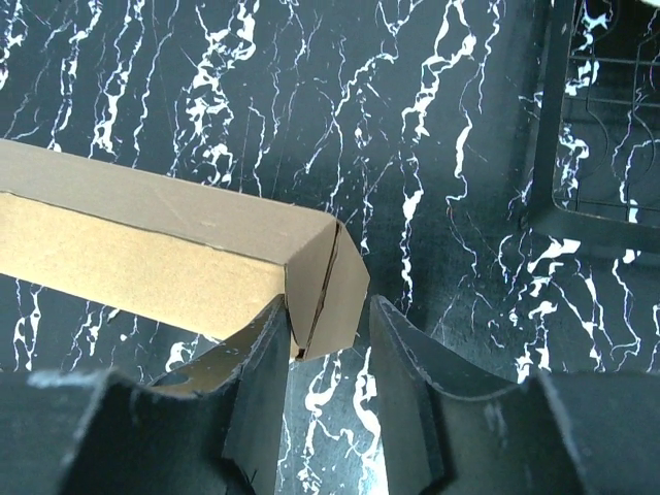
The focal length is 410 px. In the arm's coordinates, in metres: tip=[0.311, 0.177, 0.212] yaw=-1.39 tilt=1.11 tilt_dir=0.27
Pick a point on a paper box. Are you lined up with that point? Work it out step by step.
Paper box: pixel (191, 257)
Going straight down, the gripper lands at: (372, 327)
Error right in the picture ≈ -0.057 m
Error up in the picture ≈ 0.021 m
Picture right, in the arm's axes = (cos(yaw), sin(yaw)) = (cos(-1.39), sin(-1.39)) = (0.180, -0.984)
Picture up, in the arm's axes = (-sin(yaw), cos(yaw)) = (0.984, 0.180)
Move = error right × picture right + error up × picture up = -0.057 × (0.180, -0.984) + 0.021 × (0.984, 0.180) = (0.010, 0.060) m
New position = tip + move = (0.311, 0.177) + (0.010, 0.060) = (0.321, 0.237) m
Distance to move = √(0.010² + 0.060²) = 0.061 m
Lined up (within 0.02 m)? 0.061 ≥ 0.02, so no
